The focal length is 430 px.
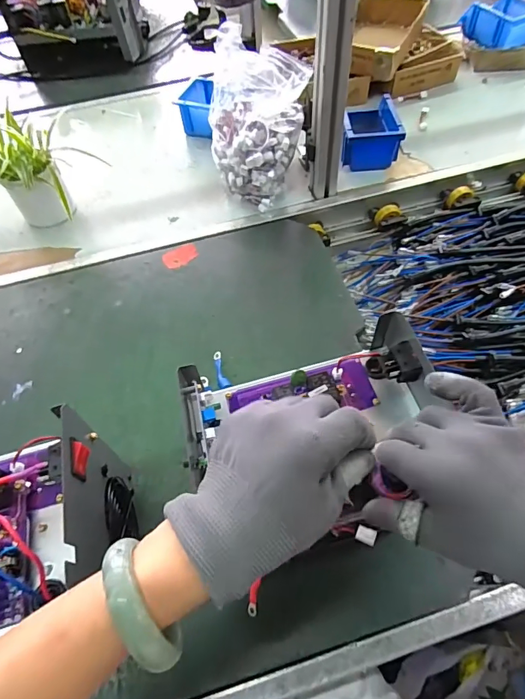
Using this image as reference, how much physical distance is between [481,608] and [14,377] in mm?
625

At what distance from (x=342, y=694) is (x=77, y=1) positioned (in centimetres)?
140.5

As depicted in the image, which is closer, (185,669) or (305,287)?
(185,669)

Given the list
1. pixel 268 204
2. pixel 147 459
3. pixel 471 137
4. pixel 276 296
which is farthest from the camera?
pixel 471 137

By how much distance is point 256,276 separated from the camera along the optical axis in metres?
0.690

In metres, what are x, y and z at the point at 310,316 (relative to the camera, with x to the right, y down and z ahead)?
(0.072, -0.049, 0.643)

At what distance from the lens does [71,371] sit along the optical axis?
0.612m

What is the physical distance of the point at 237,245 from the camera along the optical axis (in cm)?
72.7

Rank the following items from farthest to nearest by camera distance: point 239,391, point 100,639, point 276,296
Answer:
1. point 276,296
2. point 239,391
3. point 100,639

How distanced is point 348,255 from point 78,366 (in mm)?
481

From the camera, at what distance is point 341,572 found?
1.462 feet

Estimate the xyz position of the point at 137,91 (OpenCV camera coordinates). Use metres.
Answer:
(-0.294, -0.609, 1.019)

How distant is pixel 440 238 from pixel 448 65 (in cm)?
46.7

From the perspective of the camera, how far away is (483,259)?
709mm

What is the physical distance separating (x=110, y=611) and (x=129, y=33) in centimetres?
119.9

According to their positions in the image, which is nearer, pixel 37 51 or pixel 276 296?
pixel 276 296

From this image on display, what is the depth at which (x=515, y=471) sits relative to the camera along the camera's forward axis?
277 millimetres

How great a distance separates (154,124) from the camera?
3.069ft

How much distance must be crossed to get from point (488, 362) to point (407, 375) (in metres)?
0.318

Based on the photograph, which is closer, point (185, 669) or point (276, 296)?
point (185, 669)

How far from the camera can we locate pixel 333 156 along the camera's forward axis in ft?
2.331

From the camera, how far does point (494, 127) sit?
0.880 m

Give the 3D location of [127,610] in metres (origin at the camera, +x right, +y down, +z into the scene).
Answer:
(-0.069, 0.134, 0.222)
